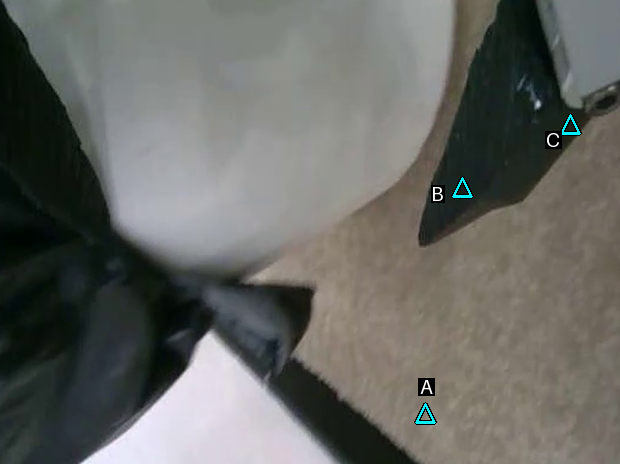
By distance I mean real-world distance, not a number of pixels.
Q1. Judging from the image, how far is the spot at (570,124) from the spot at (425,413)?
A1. 0.312 meters

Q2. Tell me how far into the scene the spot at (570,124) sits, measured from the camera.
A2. 0.076 meters

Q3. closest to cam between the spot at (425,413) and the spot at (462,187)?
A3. the spot at (462,187)

